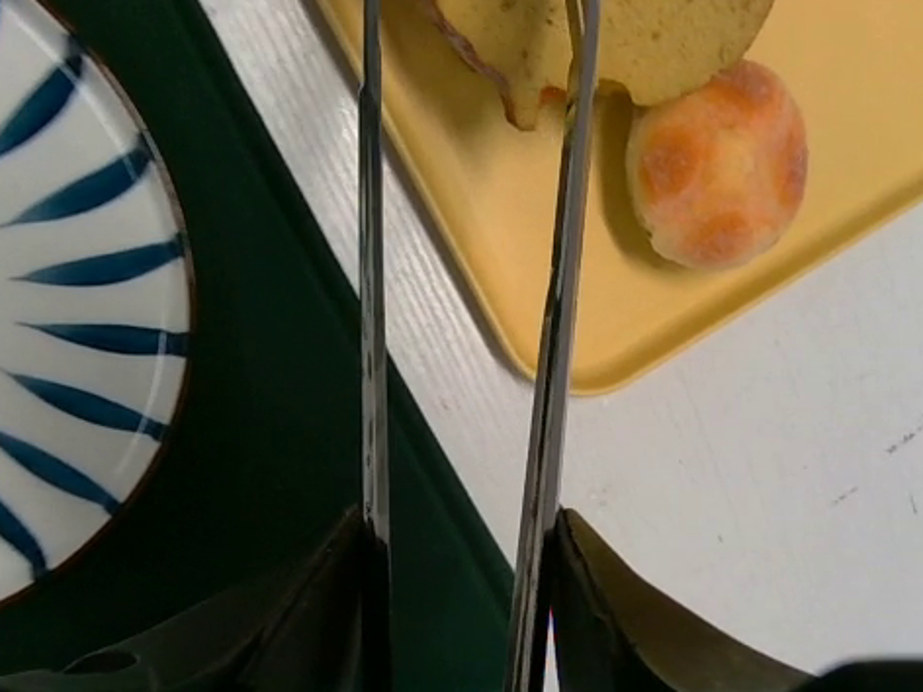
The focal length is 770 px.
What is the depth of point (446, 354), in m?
0.270
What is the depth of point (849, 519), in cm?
33.5
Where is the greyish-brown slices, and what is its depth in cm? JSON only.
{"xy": [485, 26], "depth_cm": 20.1}
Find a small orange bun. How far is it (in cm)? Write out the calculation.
Location: (716, 163)
Endpoints: (637, 218), (804, 131)
Span in the image = √((804 - 637)² + (218 - 131)²) = 188 px
Physical span ≈ 6.0 cm
Depth = focal length × physical span / span in the image = 770 × 6.0 / 188 = 24.6 cm
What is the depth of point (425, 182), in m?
0.248
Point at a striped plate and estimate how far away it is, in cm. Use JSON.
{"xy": [2, 311], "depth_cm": 21.7}
